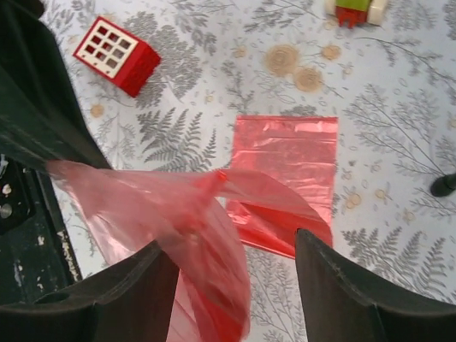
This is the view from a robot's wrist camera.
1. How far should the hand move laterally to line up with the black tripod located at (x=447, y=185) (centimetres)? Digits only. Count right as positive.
18.1
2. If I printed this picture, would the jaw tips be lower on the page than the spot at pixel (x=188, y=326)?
no
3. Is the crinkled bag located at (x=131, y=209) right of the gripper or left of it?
left
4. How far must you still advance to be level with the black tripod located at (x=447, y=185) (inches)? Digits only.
4.4
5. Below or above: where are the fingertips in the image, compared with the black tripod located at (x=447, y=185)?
below
